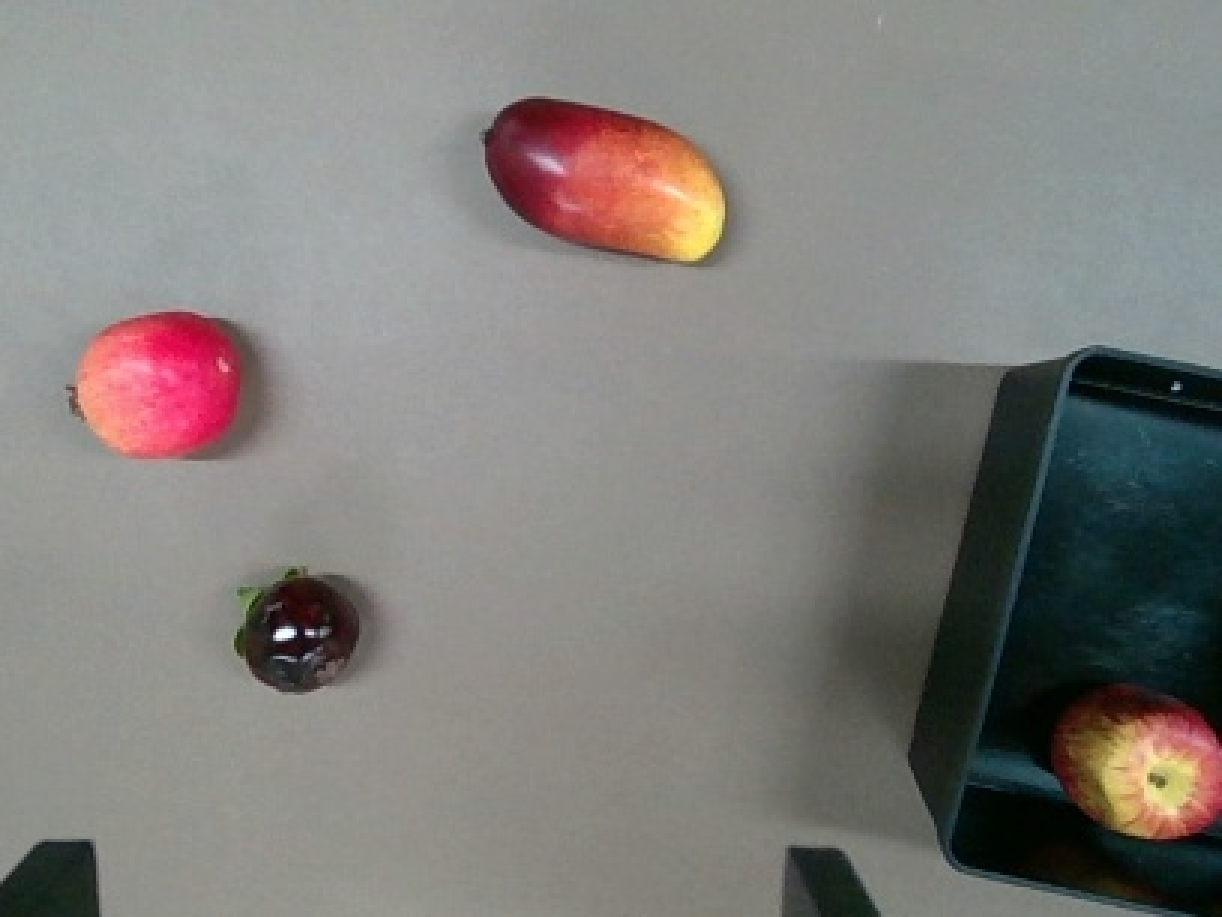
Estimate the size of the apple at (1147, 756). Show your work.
True span ≈ 7.0 cm
Edges: (1090, 814), (1194, 710)
Span in the image = √((1194 - 1090)² + (814 - 710)²) = 147 px
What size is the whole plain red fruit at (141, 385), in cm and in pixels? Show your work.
True span ≈ 8.1 cm
Edges: (73, 385), (241, 385)
Span in the image = 241 - 73 = 168 px
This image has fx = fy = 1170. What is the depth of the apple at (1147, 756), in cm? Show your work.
Depth = focal length × true span / span in the image = 1170 × 7.0 / 147 = 55.7 cm
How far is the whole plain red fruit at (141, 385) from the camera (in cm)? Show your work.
Depth = focal length × true span / span in the image = 1170 × 8.1 / 168 = 56.4 cm
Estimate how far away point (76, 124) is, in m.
0.615
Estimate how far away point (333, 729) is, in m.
0.643
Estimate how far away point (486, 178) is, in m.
0.603
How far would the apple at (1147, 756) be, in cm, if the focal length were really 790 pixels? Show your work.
Depth = focal length × true span / span in the image = 790 × 7.0 / 147 = 37.6 cm
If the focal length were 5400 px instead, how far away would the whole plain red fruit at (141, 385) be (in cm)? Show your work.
Depth = focal length × true span / span in the image = 5400 × 8.1 / 168 = 260.4 cm
